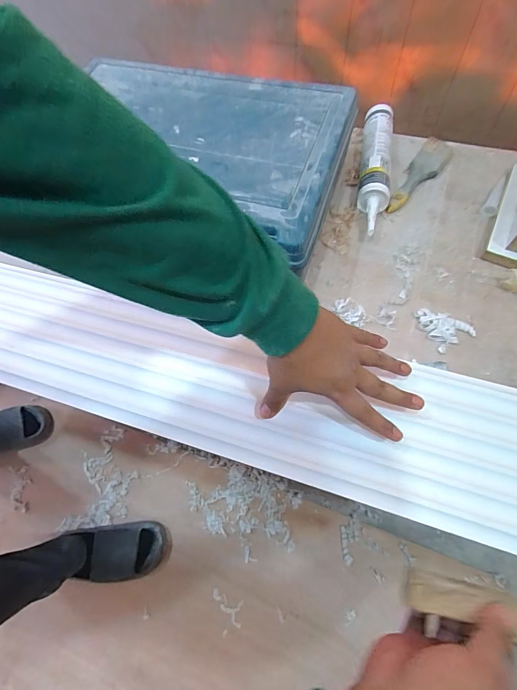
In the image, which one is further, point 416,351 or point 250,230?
point 416,351

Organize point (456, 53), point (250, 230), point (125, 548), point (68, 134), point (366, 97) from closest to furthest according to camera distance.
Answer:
1. point (68, 134)
2. point (250, 230)
3. point (456, 53)
4. point (366, 97)
5. point (125, 548)

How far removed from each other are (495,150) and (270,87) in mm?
405

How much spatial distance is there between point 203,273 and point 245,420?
213 millimetres

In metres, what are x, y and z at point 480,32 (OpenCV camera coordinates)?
(0.352, -0.494, 0.547)

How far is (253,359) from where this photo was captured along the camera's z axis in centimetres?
43.2

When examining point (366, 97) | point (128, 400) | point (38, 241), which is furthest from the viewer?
point (366, 97)

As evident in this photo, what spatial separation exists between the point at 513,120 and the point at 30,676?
1480mm

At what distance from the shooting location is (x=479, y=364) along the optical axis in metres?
0.45

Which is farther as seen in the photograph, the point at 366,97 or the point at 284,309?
the point at 366,97

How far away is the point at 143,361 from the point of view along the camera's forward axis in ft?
1.48

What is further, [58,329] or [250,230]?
[58,329]

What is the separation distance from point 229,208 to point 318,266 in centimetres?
29.6

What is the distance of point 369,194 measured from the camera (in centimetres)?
53.0

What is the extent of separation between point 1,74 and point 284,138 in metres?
0.40

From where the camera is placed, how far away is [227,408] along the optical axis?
0.41 meters

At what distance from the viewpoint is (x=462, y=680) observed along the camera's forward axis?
238 millimetres

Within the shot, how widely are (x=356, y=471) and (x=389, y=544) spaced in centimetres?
57.9

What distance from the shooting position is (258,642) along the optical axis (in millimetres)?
746

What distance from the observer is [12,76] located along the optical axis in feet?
0.53

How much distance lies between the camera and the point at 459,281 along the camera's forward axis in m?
0.50

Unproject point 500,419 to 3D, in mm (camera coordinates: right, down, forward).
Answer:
(269, 83, 383)

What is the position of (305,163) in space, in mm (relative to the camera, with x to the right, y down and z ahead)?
(62, -240, 456)
